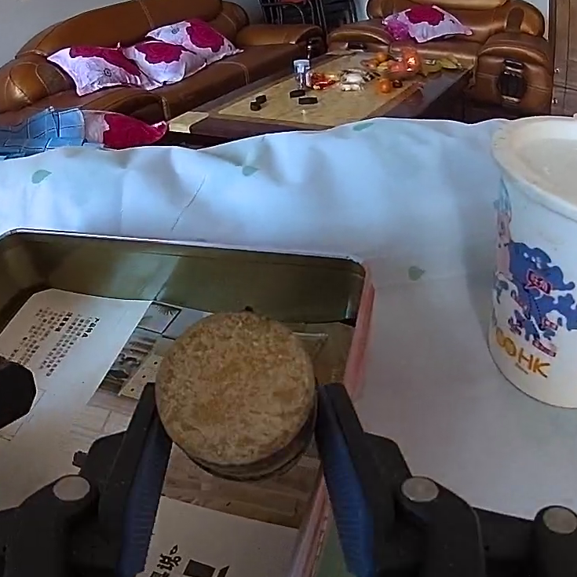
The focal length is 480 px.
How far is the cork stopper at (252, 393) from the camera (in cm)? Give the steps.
Actual size: about 3.4 cm
Opposite edges: (157, 407), (316, 385)
Size in the image = sqrt((316 - 157)^2 + (407 - 385)^2) = 161 px
Depth = focal length * actual size / size in the image = 480 * 3.4 / 161 = 10.1 cm
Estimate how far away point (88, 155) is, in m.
0.294
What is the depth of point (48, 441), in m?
0.189
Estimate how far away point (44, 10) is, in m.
2.442
